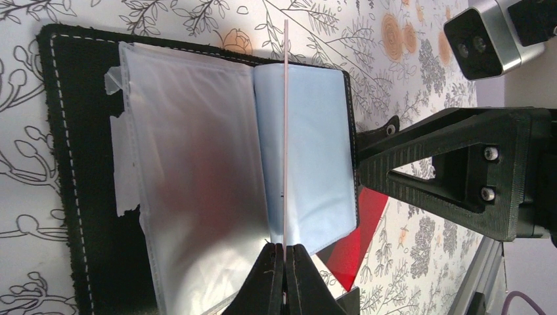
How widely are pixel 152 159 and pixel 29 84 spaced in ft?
0.129

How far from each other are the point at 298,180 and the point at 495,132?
0.322 feet

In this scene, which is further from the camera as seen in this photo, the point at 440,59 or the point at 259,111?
the point at 440,59

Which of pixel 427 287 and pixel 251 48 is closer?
pixel 251 48

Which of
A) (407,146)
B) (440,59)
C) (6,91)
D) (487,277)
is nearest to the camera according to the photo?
(6,91)

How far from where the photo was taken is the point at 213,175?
0.107m

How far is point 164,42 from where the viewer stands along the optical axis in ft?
0.351

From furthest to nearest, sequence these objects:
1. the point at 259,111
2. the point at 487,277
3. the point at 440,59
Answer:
the point at 487,277, the point at 440,59, the point at 259,111

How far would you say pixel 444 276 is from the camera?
329 millimetres

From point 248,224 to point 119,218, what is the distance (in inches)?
1.89

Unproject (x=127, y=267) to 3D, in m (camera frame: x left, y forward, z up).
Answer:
(0.052, 0.095, -0.038)

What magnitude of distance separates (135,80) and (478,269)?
20.87 inches

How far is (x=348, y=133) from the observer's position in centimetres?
16.9

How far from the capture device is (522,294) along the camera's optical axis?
0.551 meters

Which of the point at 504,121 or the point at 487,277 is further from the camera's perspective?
the point at 487,277

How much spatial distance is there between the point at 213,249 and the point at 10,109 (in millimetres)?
74

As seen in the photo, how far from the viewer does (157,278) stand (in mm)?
91

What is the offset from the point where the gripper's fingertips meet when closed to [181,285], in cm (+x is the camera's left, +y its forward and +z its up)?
(3.5, 0.1, -0.9)

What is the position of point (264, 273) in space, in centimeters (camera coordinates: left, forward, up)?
(0.4, 7.1, -2.9)

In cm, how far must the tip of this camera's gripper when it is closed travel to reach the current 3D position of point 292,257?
1.6

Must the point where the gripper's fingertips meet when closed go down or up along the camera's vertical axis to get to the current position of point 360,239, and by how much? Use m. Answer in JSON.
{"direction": "down", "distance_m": 0.025}

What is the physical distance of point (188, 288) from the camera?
0.324 ft

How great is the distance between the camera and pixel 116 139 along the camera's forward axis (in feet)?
0.311

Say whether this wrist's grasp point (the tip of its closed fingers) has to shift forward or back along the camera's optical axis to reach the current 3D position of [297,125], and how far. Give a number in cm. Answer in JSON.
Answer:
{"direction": "forward", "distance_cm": 4.3}

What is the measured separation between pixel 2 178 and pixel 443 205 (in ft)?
0.593

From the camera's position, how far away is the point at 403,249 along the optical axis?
0.253m

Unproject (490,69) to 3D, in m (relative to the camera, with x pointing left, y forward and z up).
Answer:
(-0.124, 0.165, 0.051)
